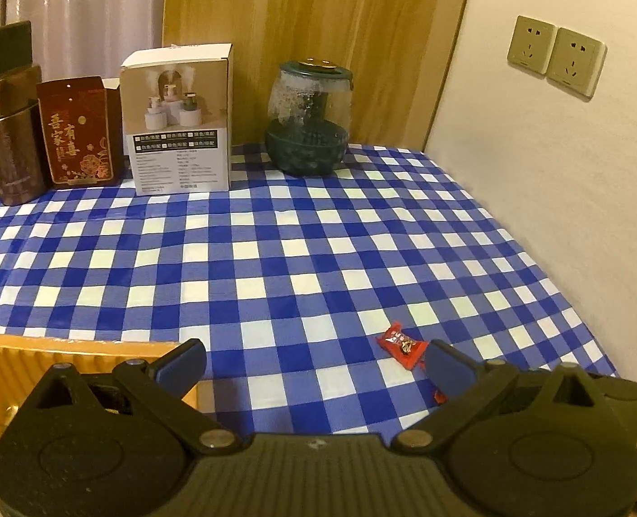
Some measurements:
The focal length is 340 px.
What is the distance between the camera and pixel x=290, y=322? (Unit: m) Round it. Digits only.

0.30

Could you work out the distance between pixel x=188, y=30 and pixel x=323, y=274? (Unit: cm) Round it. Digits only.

41

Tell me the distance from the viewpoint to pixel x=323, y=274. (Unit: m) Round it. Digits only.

0.35

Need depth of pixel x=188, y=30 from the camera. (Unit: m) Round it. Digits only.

0.39

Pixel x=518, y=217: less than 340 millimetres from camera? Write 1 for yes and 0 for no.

0

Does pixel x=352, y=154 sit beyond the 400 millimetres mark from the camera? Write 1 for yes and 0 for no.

1

